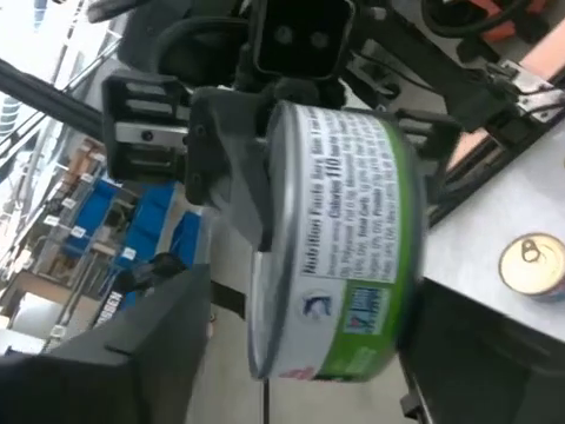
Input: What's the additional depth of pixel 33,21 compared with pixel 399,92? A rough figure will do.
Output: 95 centimetres
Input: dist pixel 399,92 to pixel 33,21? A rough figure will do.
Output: 366 centimetres
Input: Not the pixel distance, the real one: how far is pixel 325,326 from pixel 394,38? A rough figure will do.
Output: 54 centimetres
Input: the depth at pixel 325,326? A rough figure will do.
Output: 10 centimetres
